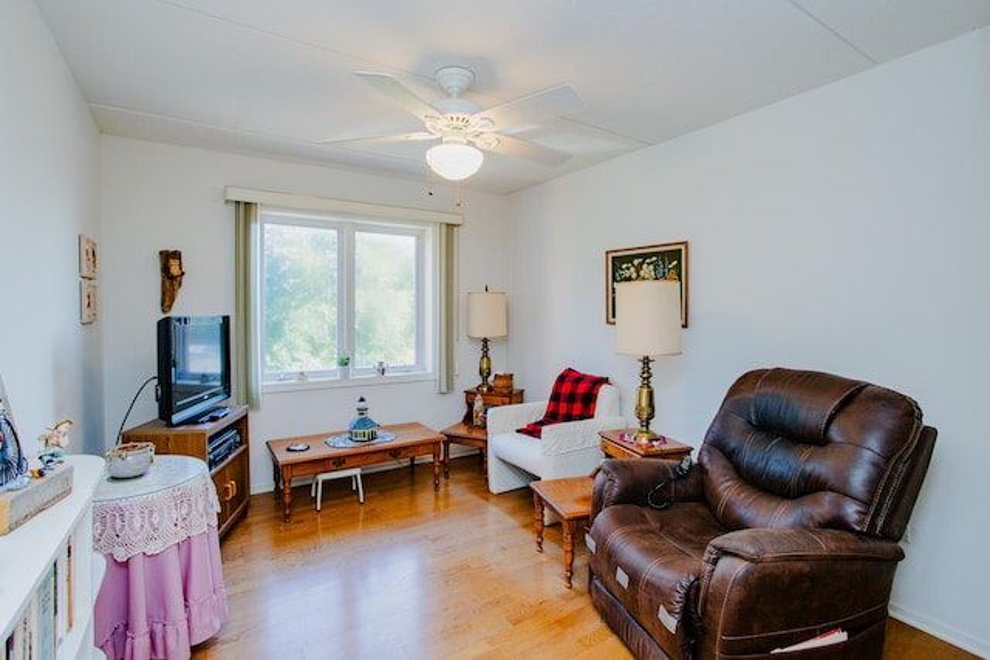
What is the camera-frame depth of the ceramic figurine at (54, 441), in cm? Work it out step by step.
Edge pixels: (59, 420), (45, 470)
Actual size across the line of sight: about 14.3 cm
Apparent size = sqrt((59 - 45)^2 + (470 - 420)^2) = 52 px
Focal length: about 490 px
Depth = focal length * actual size / apparent size = 490 * 14.3 / 52 = 134.8 cm
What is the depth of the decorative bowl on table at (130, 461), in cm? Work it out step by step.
Edge pixels: (105, 460), (154, 460)
Actual size across the line of sight: about 19.4 cm
Apparent size = 154 - 105 = 49 px
Depth = focal length * actual size / apparent size = 490 * 19.4 / 49 = 194.0 cm
